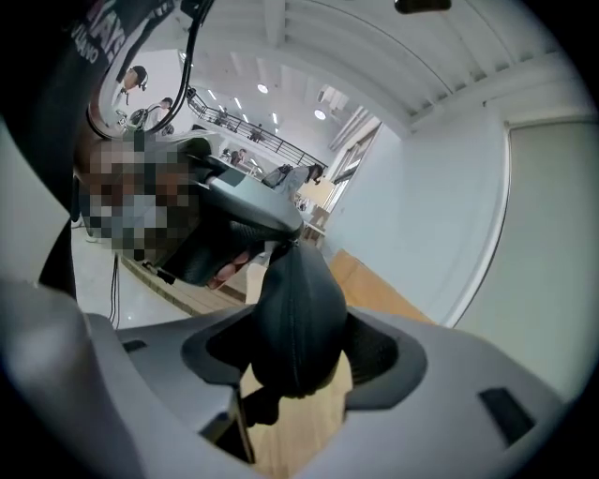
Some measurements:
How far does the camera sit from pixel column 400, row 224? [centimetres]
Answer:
approx. 96.6 centimetres
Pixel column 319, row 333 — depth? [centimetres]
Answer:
approx. 8.1 centimetres
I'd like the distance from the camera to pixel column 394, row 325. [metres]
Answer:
approx. 0.065 metres
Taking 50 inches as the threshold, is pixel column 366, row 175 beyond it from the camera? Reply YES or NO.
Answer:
YES
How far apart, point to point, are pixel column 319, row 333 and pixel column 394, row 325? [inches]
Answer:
approx. 1.8 inches
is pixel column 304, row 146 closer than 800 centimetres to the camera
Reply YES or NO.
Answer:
YES
